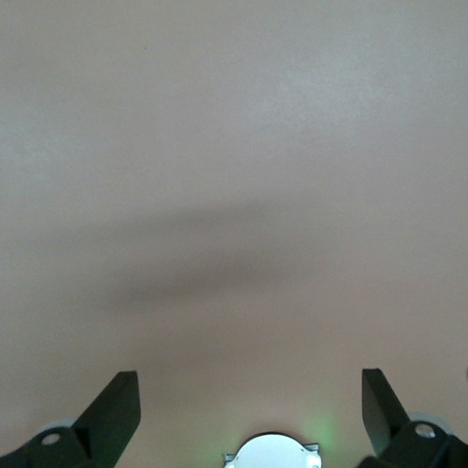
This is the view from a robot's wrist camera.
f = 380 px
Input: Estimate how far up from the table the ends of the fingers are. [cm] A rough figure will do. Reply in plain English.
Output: To bring its tips level with the table, the hand must descend 46 centimetres.
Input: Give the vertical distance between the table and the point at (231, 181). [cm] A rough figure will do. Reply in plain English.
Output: The point at (231, 181) is 0 centimetres above the table.
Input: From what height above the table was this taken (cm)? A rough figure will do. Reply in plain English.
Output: The camera is 60 centimetres above the table.
